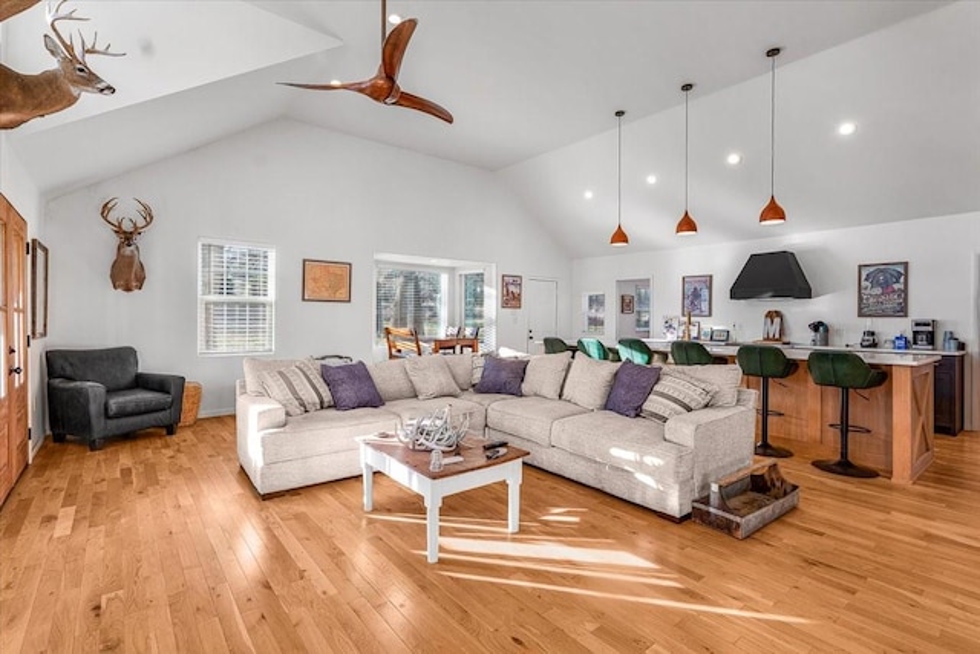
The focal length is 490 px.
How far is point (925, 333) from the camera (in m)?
5.752
